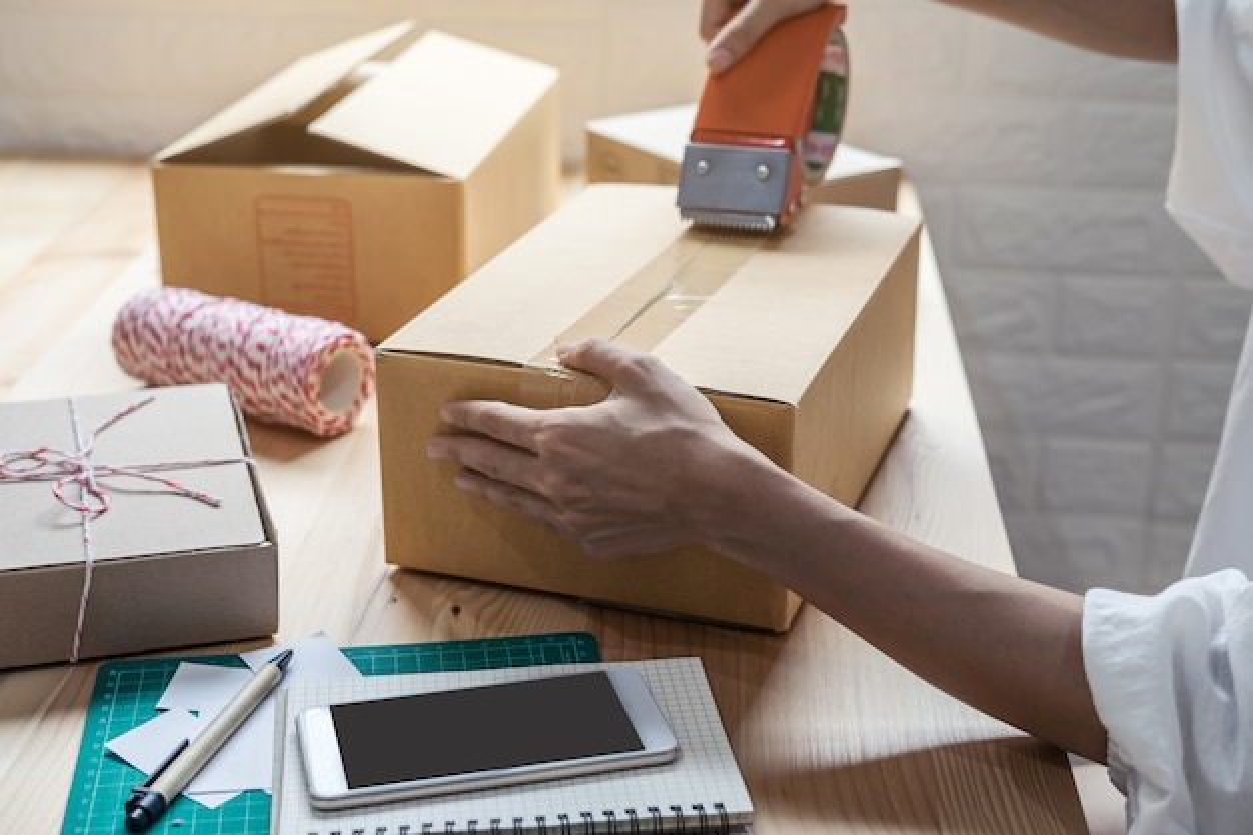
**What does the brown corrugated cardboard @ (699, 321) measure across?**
Something like 22 centimeters.

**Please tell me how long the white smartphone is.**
close to 15 centimeters

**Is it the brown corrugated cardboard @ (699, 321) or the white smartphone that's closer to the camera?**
I'd say the white smartphone.

